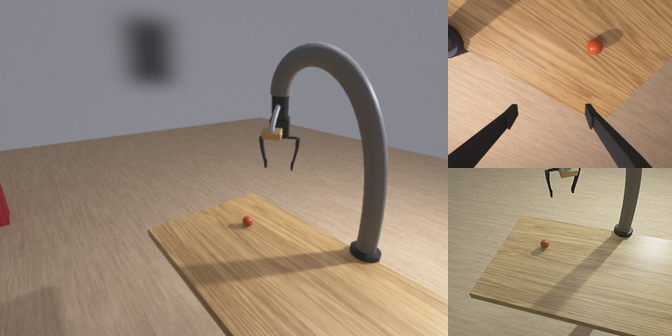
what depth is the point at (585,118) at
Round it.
The depth is 138 cm.
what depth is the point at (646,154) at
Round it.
The depth is 158 cm.
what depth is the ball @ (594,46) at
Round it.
The depth is 32 cm.
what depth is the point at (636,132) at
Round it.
The depth is 144 cm.
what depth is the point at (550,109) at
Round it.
The depth is 134 cm.
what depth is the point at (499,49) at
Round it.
The depth is 37 cm.
